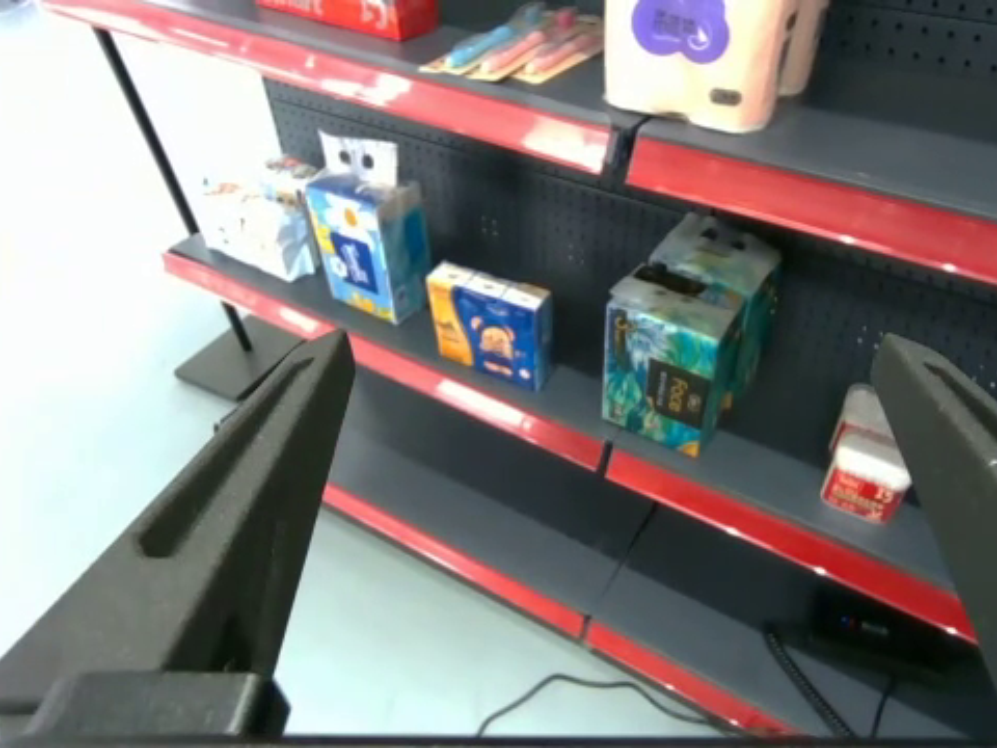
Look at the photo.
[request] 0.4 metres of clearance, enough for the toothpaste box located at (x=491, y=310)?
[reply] yes
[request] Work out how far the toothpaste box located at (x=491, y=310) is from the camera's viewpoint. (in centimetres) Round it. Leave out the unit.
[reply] 83
